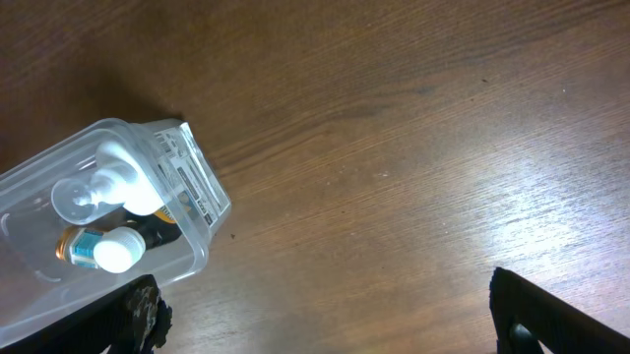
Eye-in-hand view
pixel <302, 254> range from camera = 35 cm
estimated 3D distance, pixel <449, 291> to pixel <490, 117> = 19 cm
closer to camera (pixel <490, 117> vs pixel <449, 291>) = pixel <490, 117>
